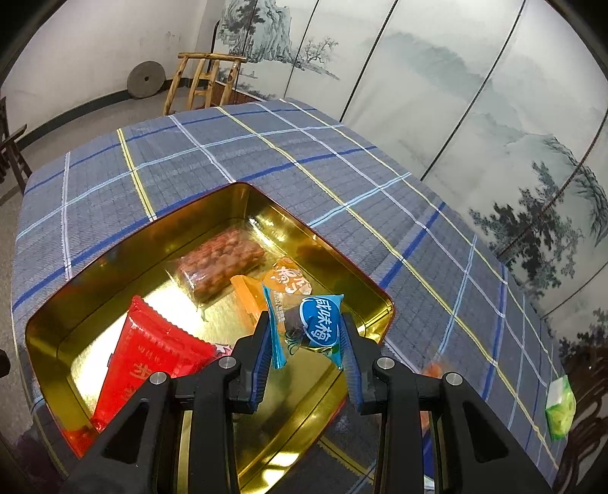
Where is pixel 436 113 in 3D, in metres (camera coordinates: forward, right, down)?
(0.713, 0.536, -0.585)

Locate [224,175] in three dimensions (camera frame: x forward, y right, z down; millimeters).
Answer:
(274, -103, -104)

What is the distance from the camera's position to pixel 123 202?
7.93 inches

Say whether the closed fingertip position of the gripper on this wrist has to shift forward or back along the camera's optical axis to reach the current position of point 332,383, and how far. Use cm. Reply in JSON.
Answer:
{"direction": "forward", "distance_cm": 3.7}

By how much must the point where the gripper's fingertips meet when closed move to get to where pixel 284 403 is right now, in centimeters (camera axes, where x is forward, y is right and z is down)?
(1.8, -1.6, 7.1)

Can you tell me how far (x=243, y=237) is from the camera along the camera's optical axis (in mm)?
202

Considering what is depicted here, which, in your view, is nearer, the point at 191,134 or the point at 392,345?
the point at 392,345

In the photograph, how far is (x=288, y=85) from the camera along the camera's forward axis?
1149mm

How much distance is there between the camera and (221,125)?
14.09 inches

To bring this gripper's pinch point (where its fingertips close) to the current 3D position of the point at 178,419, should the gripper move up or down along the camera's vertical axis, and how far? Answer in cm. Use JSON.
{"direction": "down", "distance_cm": 2.0}

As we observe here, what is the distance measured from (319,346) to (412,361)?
151mm

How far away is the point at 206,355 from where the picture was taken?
0.404 ft

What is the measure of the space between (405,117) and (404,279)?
891mm

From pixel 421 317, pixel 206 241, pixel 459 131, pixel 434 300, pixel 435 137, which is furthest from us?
pixel 435 137

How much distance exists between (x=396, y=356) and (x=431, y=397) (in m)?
0.150

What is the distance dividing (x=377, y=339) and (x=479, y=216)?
953 millimetres

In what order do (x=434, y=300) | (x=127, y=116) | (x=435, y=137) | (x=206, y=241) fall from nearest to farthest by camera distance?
(x=206, y=241)
(x=434, y=300)
(x=435, y=137)
(x=127, y=116)

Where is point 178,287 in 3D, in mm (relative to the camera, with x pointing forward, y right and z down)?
(174, -106, 25)

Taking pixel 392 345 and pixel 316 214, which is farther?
pixel 316 214

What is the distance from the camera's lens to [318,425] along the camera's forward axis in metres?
0.118

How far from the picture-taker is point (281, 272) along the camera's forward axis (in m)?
0.171

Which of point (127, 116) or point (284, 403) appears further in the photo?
point (127, 116)

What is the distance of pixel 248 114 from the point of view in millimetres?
416

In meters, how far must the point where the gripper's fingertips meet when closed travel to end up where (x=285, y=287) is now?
0.040

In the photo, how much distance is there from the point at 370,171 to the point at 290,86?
1163 millimetres

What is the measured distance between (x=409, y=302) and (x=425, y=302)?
0.028 m

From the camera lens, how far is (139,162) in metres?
0.244
